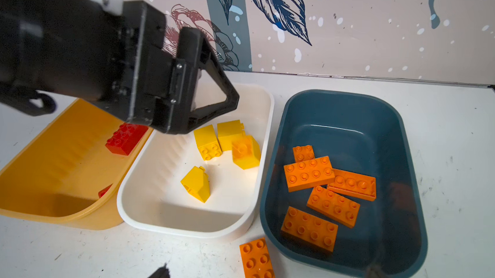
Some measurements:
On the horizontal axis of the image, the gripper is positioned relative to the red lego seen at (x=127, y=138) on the right.
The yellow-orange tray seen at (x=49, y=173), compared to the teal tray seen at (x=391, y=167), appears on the left side in the image.
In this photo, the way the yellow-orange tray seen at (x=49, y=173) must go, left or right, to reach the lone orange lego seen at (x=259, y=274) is right.
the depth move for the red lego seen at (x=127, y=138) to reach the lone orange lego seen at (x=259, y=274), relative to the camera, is closer
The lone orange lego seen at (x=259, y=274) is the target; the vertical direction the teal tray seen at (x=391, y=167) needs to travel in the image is down.
